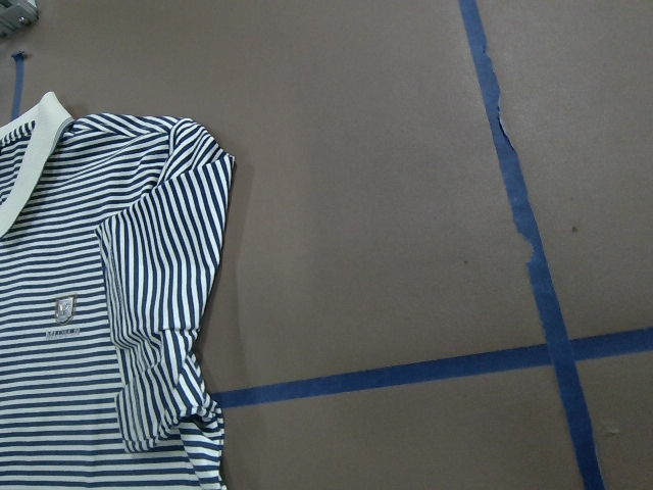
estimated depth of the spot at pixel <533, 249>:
24.2 centimeters
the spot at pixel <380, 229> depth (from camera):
27.5 centimeters
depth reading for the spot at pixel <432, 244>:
26.1 centimeters
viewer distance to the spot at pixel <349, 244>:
28.0 centimeters
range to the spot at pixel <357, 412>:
25.1 centimeters
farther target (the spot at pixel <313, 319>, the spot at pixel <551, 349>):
the spot at pixel <313, 319>
